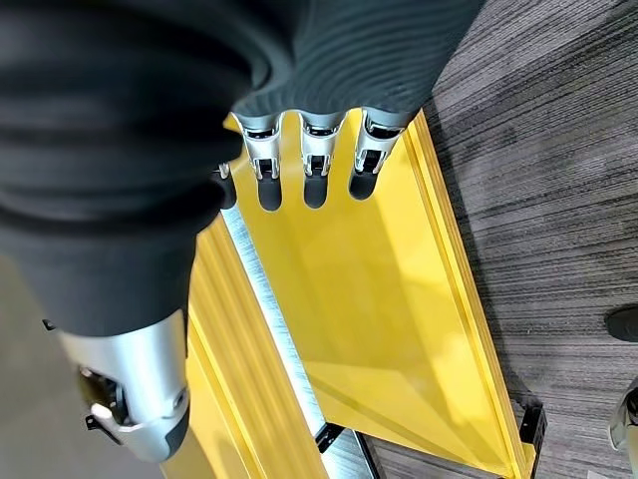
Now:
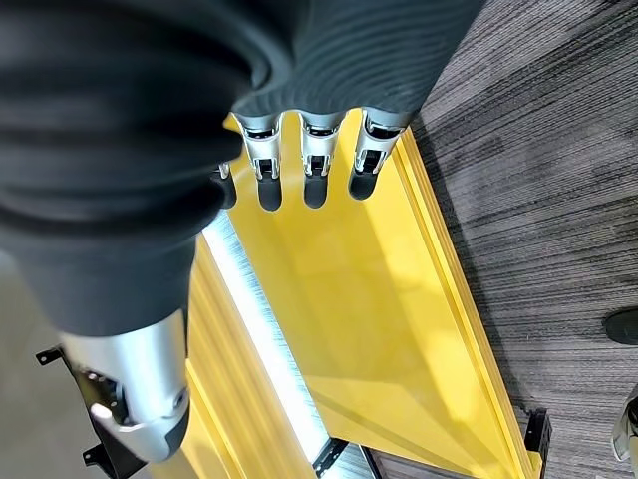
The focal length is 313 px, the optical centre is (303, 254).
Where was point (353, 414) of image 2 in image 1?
[350, 401]
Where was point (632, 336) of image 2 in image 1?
[634, 333]
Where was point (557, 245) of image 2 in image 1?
[564, 240]
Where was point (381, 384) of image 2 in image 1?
[380, 372]
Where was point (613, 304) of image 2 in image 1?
[617, 301]
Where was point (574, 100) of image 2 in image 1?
[590, 92]
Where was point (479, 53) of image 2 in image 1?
[497, 41]
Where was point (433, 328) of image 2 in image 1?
[435, 318]
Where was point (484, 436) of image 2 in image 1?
[481, 426]
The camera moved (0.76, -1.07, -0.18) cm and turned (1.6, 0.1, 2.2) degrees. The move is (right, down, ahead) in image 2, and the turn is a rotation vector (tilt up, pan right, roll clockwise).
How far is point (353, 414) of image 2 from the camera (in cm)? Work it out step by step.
Same point in image 1: (350, 401)
Lens distortion: small
Without the rotation = (350, 401) rotated by (-1.6, -0.1, -2.2) degrees = (356, 410)
Parallax in y = 410 - 414 = -4 px, too small to triangulate
Depth by eye ≈ 70.1 cm
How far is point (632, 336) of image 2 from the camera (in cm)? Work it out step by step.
Same point in image 1: (634, 333)
Lens distortion: small
Without the rotation = (634, 333) rotated by (-1.6, -0.1, -2.2) degrees = (638, 329)
Parallax in y = 329 - 336 = -7 px, too small to triangulate
Depth by eye ≈ 45.7 cm
